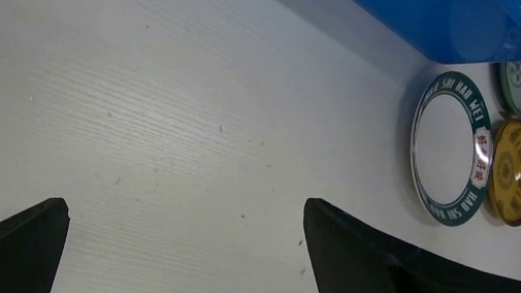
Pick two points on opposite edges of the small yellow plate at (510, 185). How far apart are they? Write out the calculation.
Physical size ~ 14.7 cm
Edge pixels: (511, 120), (511, 225)
Size in pixels = 225 - 120 = 105 px
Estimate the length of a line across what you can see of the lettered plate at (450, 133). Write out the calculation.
Physical size ~ 17.8 cm
Edge pixels: (451, 72), (451, 225)
Size in pixels = 225 - 72 = 153 px
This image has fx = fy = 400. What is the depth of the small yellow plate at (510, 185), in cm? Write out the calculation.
Depth = focal length * physical size / size in pixels = 400 * 14.7 / 105 = 56.0 cm
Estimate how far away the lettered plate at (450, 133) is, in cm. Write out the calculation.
Depth = focal length * physical size / size in pixels = 400 * 17.8 / 153 = 46.5 cm
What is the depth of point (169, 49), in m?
0.29
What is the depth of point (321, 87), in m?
0.37
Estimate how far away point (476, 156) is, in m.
0.51
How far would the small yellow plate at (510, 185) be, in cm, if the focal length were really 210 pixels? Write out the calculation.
Depth = focal length * physical size / size in pixels = 210 * 14.7 / 105 = 29.4 cm
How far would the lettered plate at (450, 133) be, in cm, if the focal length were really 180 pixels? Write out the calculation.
Depth = focal length * physical size / size in pixels = 180 * 17.8 / 153 = 20.9 cm
